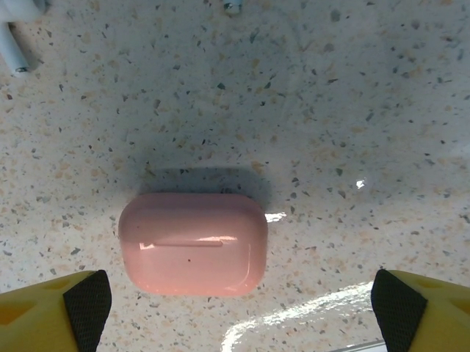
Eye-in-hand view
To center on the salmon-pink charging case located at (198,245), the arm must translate left.
